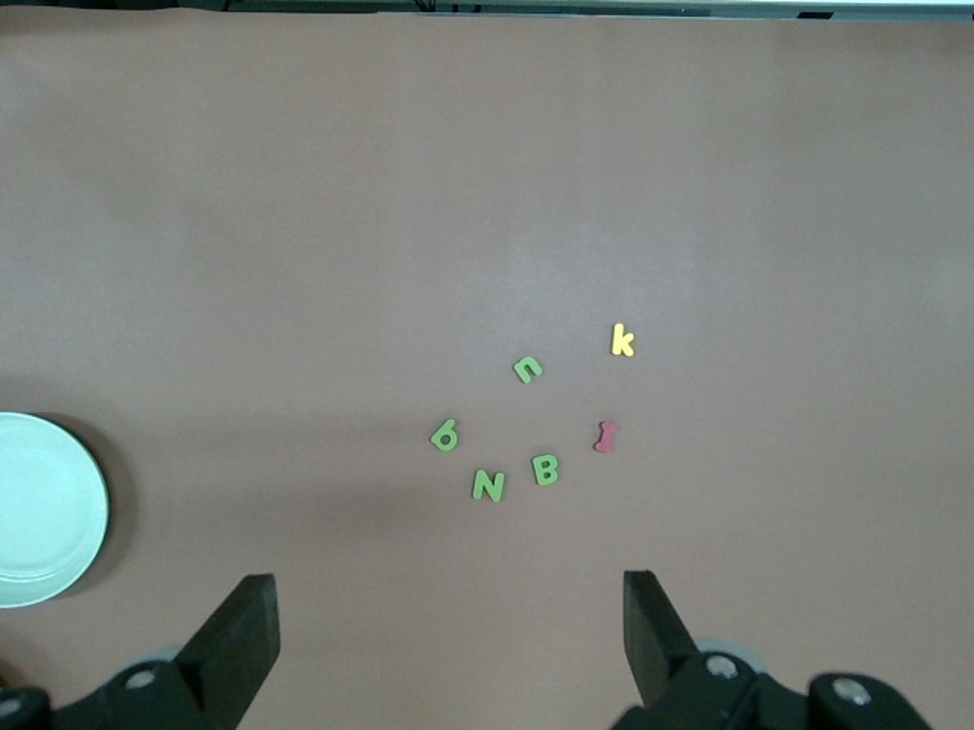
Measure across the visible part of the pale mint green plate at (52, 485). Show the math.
Actual size ≈ 17.4 cm
Edges: (54, 425), (54, 593)
Size in pixels = 593 - 425 = 168 px
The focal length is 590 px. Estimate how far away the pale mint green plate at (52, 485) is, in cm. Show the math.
Distance = focal length × actual size / size in pixels = 590 × 17.4 / 168 = 61.1 cm
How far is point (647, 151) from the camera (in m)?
0.626
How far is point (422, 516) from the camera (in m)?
0.630
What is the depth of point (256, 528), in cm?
62.4
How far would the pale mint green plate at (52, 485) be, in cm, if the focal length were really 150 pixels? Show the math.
Distance = focal length × actual size / size in pixels = 150 × 17.4 / 168 = 15.5 cm
